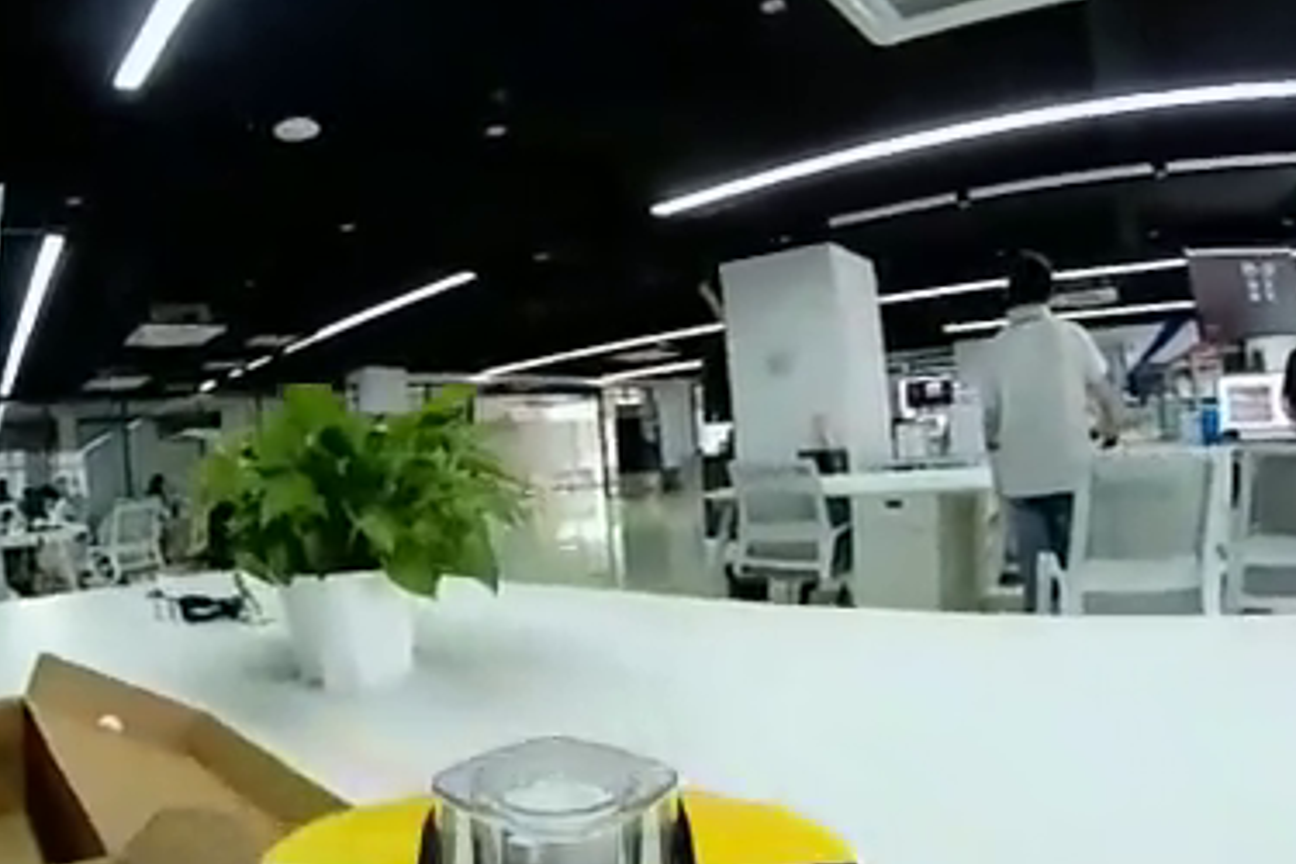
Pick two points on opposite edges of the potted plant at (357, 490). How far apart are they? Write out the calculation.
True size: about 25.4 cm
Endpoints: (290, 387), (427, 595)
Size in pixels = sqrt((427 - 290)^2 + (595 - 387)^2) = 249 px
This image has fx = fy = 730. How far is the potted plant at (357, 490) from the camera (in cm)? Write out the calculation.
Distance from the camera = focal length * true size / size in pixels = 730 * 25.4 / 249 = 74.5 cm
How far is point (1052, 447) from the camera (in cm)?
207.3
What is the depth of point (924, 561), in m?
2.832
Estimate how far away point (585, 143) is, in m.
3.503
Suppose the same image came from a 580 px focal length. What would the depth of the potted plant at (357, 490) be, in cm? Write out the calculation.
Distance from the camera = focal length * true size / size in pixels = 580 * 25.4 / 249 = 59.2 cm
